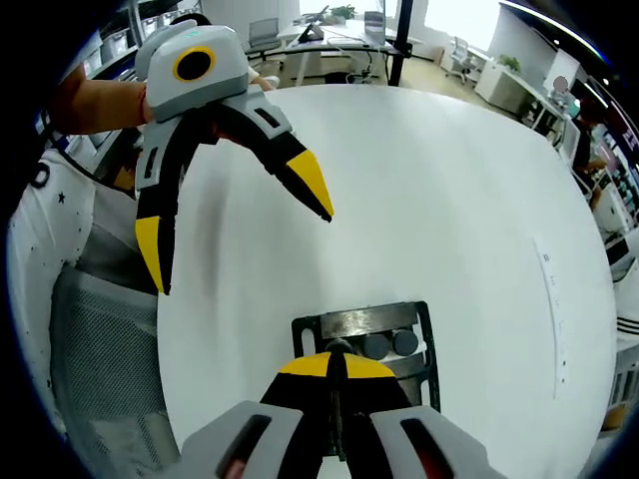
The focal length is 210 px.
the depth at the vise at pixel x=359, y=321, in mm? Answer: About 157 millimetres.
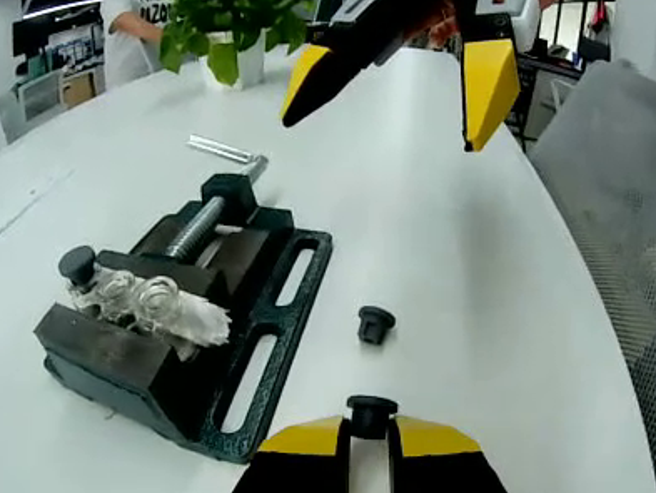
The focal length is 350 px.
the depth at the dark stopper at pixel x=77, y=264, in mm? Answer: About 122 millimetres.
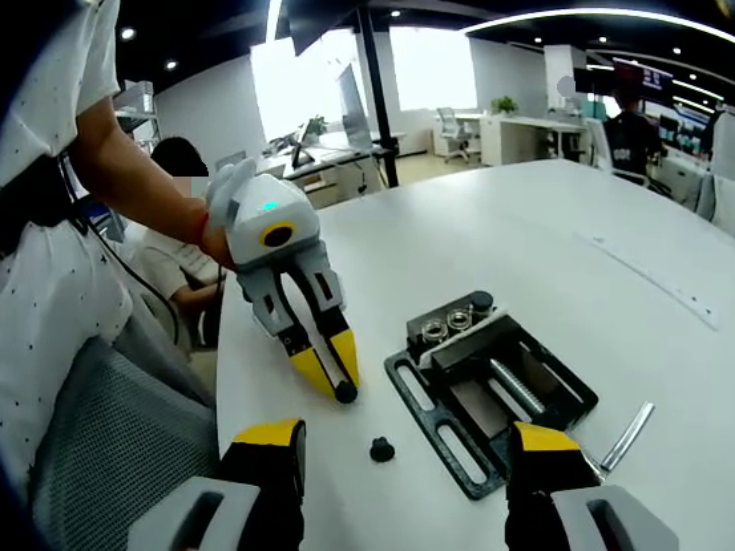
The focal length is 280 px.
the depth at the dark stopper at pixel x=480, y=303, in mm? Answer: About 212 millimetres.
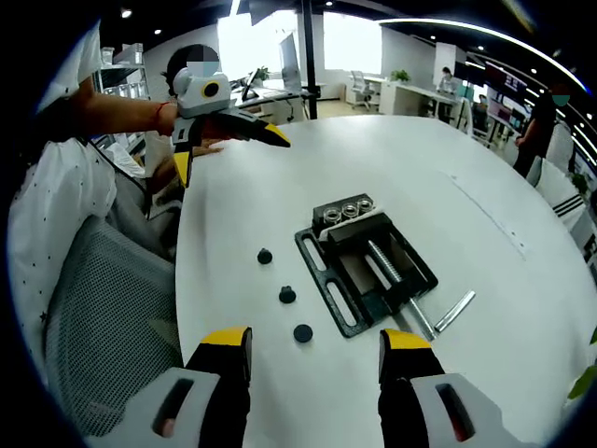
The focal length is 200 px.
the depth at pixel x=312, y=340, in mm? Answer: About 177 millimetres.
